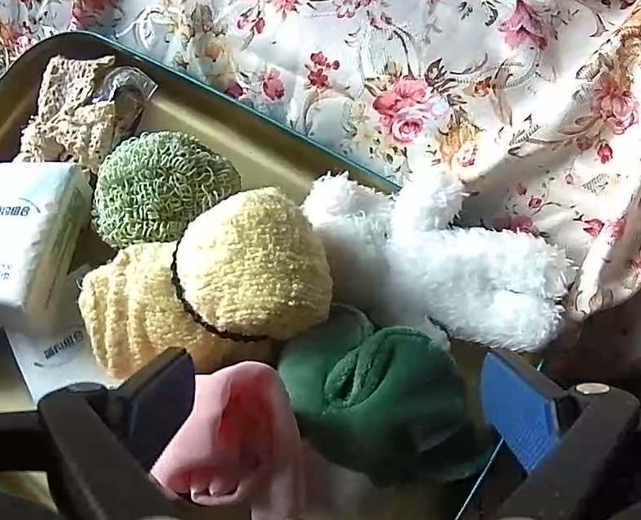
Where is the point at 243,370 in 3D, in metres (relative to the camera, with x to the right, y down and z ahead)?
(-0.023, 0.034, 0.182)

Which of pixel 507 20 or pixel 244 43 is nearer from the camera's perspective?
pixel 507 20

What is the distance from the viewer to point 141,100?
0.284 meters

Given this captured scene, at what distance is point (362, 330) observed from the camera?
0.216 metres

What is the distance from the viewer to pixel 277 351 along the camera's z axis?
9.21 inches

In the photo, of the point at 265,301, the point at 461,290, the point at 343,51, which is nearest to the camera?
the point at 265,301

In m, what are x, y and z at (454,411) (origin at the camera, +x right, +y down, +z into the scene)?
(0.047, 0.054, 0.208)

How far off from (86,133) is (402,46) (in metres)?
0.152

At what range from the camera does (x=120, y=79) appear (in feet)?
0.928

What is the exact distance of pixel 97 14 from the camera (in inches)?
11.81

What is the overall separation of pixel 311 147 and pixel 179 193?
62mm

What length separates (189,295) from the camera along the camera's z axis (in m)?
0.212

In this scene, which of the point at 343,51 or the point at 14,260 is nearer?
the point at 14,260

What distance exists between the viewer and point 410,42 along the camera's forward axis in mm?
248

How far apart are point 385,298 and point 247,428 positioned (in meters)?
0.079

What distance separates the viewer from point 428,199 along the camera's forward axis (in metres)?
0.234

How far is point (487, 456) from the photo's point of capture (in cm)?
21.4

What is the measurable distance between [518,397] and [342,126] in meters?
0.184

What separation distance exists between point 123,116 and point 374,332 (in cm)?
16.2

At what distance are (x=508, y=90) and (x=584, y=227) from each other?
0.214 feet

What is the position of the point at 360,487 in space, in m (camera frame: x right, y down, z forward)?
(0.013, 0.077, 0.197)

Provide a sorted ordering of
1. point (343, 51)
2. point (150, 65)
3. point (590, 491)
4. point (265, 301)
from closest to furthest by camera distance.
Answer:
1. point (590, 491)
2. point (265, 301)
3. point (343, 51)
4. point (150, 65)

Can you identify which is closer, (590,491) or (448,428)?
(590,491)
